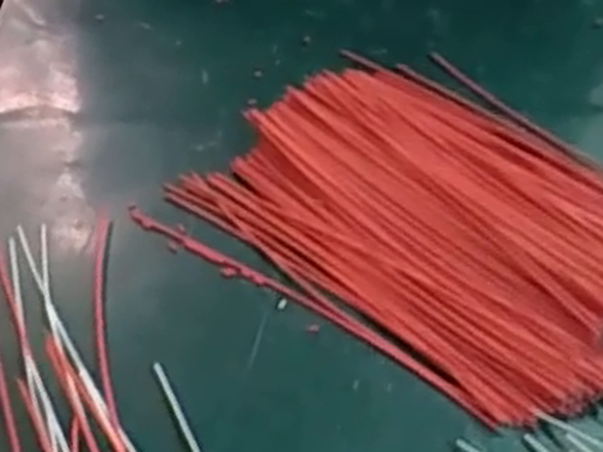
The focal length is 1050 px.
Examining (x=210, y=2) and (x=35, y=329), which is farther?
(x=210, y=2)

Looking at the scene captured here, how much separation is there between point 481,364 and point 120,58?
0.207 meters

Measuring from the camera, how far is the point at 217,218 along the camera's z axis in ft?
1.188

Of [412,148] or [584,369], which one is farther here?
[412,148]

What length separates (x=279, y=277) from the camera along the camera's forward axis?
34.3 centimetres

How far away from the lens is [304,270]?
34.4 cm

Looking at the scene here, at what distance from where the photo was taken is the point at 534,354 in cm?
31.2

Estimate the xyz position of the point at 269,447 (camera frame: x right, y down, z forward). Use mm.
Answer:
(-9, 63, 297)

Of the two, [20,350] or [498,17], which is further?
[498,17]

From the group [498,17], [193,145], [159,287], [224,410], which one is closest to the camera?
[224,410]

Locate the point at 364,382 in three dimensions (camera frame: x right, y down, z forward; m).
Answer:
(0.019, 0.047, 0.314)

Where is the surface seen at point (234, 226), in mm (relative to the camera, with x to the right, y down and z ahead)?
(-23, 0, 360)

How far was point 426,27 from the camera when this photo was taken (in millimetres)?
445

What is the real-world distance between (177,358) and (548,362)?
0.111 metres

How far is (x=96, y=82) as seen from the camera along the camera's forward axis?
419 millimetres

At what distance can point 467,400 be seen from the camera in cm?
31.0

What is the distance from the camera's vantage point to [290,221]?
356 millimetres

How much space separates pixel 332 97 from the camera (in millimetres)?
384

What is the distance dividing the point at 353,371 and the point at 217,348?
0.042m

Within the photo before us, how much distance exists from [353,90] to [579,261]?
0.109 m

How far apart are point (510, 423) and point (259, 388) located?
7.4 cm

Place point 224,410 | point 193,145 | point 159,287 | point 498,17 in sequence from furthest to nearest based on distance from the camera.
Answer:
1. point 498,17
2. point 193,145
3. point 159,287
4. point 224,410

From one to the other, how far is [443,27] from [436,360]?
0.590ft
